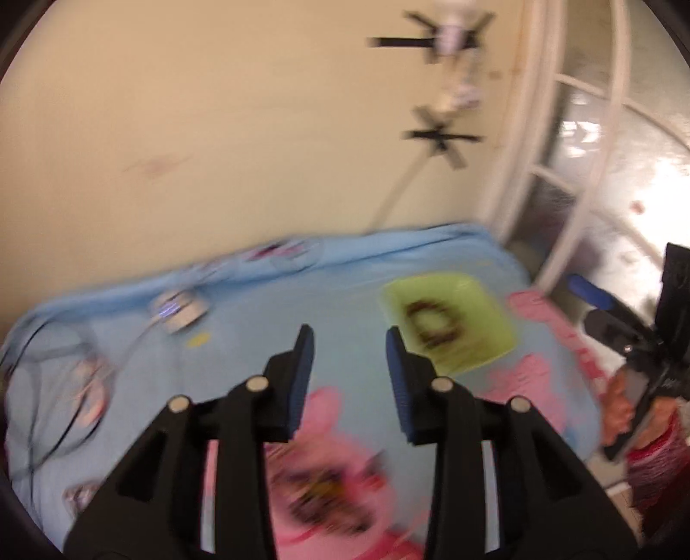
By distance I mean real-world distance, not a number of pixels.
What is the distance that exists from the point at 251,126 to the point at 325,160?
0.428 feet

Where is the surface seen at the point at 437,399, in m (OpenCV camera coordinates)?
(0.027, 0.038, 0.071)

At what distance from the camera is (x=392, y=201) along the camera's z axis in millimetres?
502

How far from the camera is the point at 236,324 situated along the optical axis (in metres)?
0.34

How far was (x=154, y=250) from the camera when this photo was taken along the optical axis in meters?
0.33

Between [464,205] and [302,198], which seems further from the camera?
[464,205]

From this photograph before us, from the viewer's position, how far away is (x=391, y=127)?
1.310 ft

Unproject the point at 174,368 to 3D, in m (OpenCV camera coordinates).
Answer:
(-0.221, 0.120, 0.270)

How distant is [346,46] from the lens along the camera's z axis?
27.7cm

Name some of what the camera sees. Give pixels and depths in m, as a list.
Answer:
- blue sheet (242, 310): 0.364 m
- green tray (483, 297): 0.394 m

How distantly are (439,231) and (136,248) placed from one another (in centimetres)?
60.1

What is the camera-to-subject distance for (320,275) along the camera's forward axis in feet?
1.49

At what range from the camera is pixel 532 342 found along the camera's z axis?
1.270ft

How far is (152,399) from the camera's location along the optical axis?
0.749ft

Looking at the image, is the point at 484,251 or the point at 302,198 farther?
the point at 484,251

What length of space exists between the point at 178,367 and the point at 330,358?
20.1 centimetres

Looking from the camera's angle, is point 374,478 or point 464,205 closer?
point 374,478

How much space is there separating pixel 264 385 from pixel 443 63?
0.53 metres
